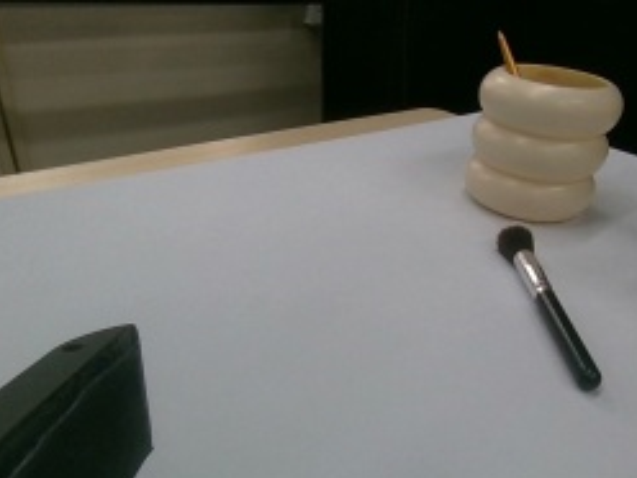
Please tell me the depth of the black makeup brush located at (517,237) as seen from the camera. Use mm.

368 mm

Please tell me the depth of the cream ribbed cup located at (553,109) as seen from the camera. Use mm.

376 mm

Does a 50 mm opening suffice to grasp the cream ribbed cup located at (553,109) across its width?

no

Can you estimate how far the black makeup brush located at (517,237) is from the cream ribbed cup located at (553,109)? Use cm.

9.3 cm

